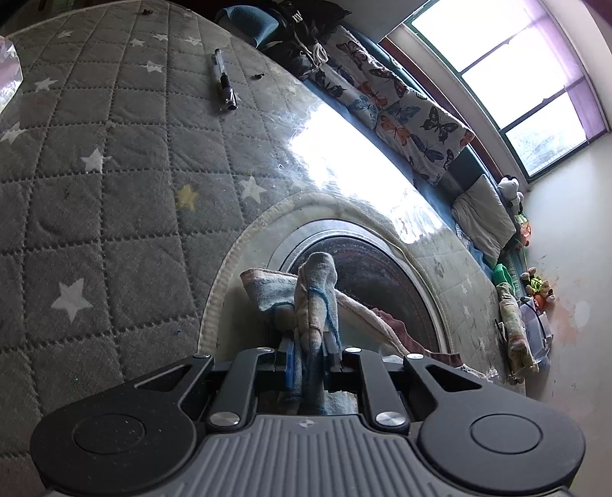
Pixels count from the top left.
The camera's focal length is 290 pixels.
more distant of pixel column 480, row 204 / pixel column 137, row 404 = pixel column 480, row 204
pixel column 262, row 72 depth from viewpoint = 34 centimeters
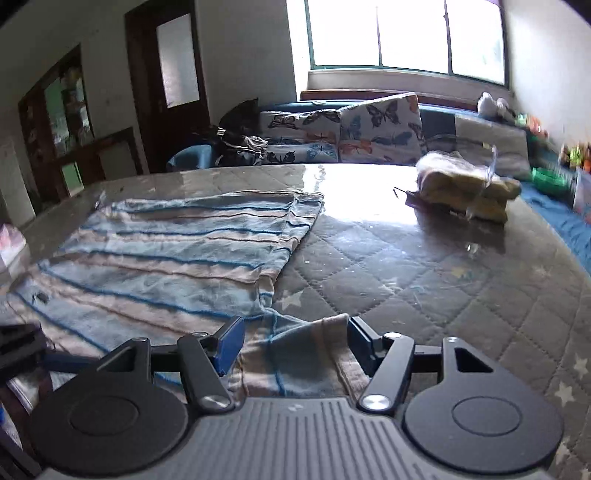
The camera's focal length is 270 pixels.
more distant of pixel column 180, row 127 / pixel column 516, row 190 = pixel column 180, row 127
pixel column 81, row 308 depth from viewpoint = 23 centimeters
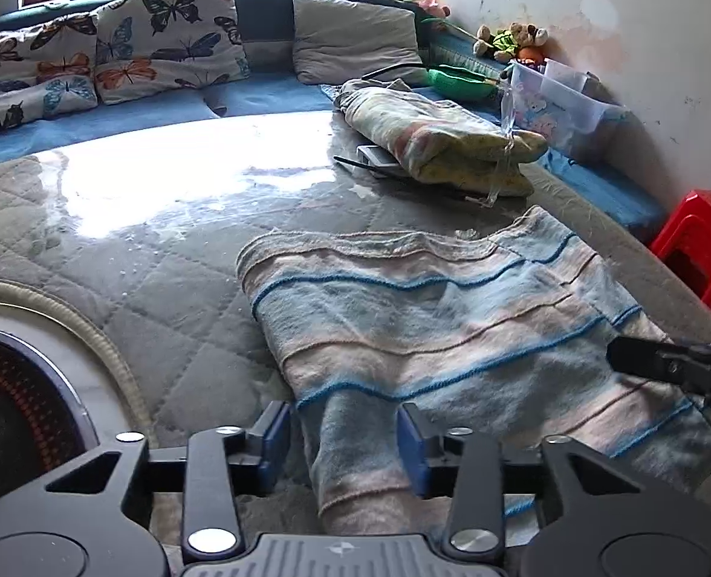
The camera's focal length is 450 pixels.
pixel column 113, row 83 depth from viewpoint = 129 centimeters
